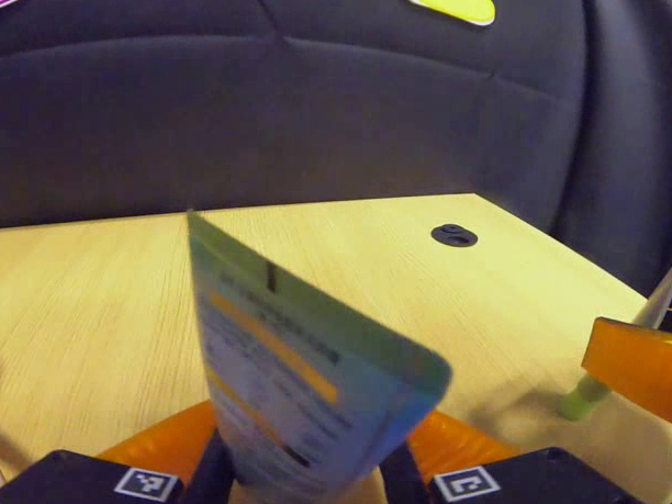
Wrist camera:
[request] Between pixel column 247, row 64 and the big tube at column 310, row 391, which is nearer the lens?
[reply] big tube at column 310, row 391
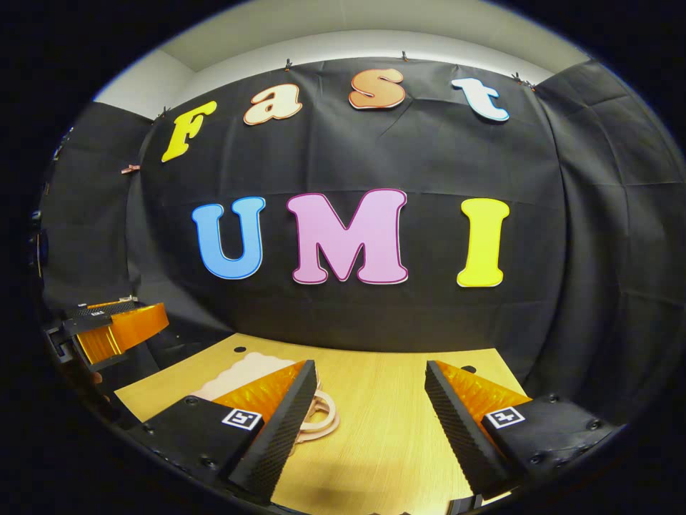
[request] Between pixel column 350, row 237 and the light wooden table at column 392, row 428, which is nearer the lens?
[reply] light wooden table at column 392, row 428
